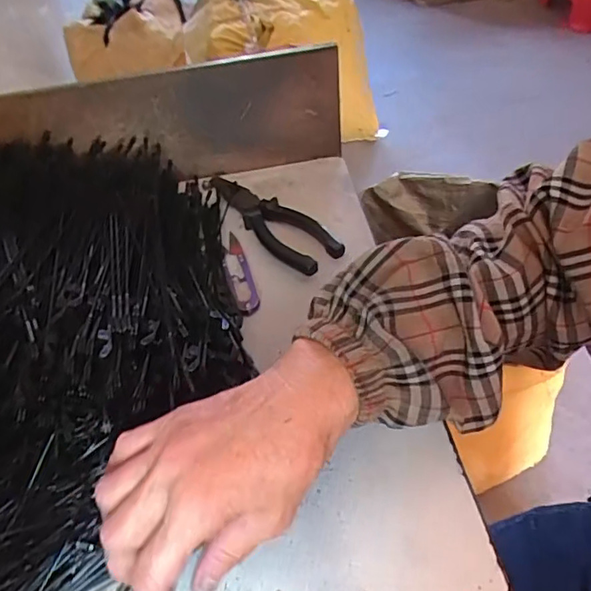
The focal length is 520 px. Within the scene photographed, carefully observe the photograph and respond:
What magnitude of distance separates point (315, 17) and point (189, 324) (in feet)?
5.886

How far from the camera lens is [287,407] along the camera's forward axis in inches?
10.23

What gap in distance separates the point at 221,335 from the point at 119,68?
3.972 feet

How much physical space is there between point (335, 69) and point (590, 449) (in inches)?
38.02

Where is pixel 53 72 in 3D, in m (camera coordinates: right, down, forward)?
(-0.754, -0.695, 1.628)

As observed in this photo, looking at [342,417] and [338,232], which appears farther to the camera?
[338,232]

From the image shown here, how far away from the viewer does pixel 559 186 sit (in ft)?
0.935

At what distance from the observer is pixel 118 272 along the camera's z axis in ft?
1.217

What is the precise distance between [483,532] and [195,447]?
0.168 meters

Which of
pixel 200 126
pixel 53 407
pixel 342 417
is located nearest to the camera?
pixel 342 417

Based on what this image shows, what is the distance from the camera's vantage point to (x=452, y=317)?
290mm

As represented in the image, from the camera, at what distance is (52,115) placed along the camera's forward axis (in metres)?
0.490

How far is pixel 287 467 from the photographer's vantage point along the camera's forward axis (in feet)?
0.824

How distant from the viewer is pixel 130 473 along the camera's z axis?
0.892 ft

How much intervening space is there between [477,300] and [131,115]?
0.377 meters

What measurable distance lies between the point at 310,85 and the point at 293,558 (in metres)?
0.412

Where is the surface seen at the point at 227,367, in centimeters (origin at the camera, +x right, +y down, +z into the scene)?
(-4.7, 5.0, 35.7)

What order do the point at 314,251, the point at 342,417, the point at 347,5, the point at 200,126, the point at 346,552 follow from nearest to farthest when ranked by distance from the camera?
the point at 342,417 → the point at 346,552 → the point at 314,251 → the point at 200,126 → the point at 347,5

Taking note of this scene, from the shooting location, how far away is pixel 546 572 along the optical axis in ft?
1.237

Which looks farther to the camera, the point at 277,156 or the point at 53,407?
the point at 277,156

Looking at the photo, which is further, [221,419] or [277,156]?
[277,156]

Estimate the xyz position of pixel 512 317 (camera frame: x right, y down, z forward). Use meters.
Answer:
(0.123, 0.012, 0.296)

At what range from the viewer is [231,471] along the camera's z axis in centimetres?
24.7
